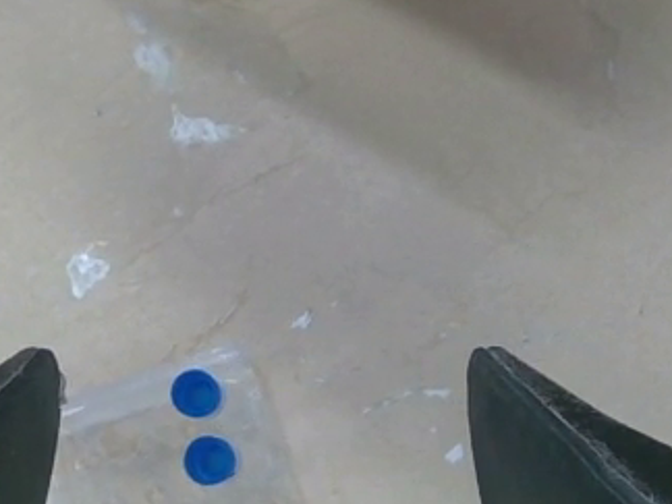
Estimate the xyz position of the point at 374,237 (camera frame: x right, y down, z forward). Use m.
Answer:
(0.014, -0.005, 0.337)

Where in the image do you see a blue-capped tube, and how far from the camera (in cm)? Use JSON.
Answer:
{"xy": [200, 395], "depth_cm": 23.9}

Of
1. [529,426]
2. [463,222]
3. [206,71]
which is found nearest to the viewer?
[529,426]

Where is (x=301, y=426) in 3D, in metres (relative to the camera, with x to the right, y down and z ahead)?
(-0.013, 0.062, 0.319)

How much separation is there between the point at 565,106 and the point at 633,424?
4.70 inches

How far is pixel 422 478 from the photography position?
0.31 metres

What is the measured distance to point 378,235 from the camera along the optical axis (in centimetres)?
33.7

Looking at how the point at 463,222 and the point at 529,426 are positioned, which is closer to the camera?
the point at 529,426

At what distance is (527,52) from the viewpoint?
0.35 m

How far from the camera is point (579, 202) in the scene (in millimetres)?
337

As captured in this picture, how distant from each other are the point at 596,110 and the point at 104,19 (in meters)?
0.20

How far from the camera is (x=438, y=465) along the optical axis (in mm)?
313

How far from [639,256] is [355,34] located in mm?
137

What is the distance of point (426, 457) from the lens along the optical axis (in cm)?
31.4

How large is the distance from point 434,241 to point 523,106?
0.06 metres

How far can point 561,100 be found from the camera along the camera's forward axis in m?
0.35

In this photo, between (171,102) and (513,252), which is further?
(171,102)

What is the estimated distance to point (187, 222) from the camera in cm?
34.2
